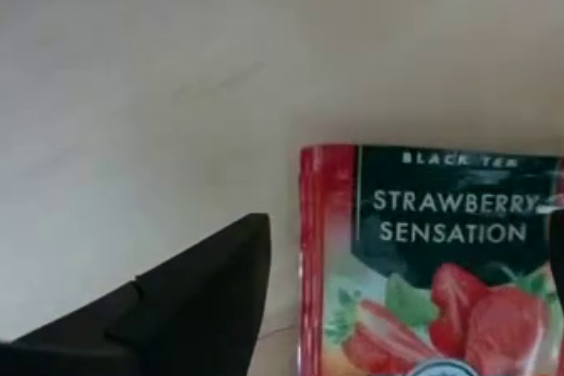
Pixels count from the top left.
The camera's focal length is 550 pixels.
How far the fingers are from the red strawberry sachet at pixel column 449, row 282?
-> 14 millimeters
